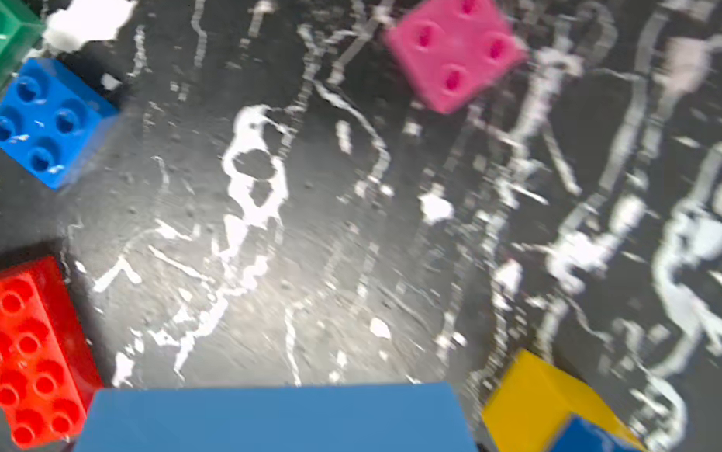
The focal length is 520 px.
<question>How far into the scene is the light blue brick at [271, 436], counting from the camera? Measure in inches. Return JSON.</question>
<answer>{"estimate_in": 3.1}</answer>
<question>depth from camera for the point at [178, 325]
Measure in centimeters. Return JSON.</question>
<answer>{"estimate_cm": 21.1}</answer>
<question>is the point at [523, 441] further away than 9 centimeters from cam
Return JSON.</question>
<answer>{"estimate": true}</answer>
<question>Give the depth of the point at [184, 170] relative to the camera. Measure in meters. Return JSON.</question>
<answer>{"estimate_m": 0.194}</answer>
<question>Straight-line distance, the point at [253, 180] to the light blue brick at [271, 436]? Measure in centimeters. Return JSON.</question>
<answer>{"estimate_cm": 13.1}</answer>
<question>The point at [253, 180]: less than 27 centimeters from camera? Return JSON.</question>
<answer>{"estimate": true}</answer>
